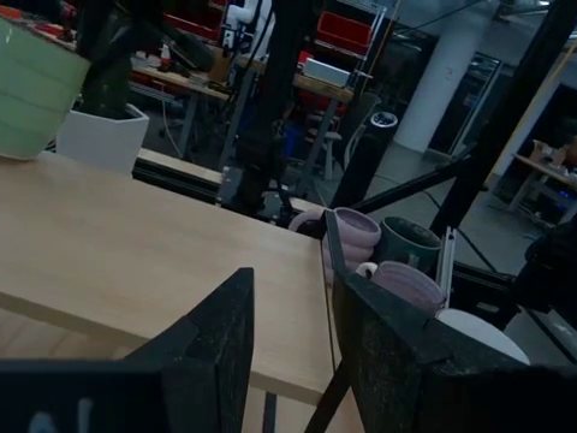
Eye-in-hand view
> Who is nearer to the camera, the white pillar at (457, 60) or the surface at (179, 126)? Format: JSON
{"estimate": "surface at (179, 126)"}
> How much is the distance from the surface at (179, 126) to the surface at (376, 35), in meters? Format: JSON
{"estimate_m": 1.99}
> Need depth of the surface at (97, 184) from the camera. In meters, please. Format: JSON
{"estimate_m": 0.34}
> depth of the surface at (244, 303)
In meters, please. Format: JSON
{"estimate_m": 0.08}
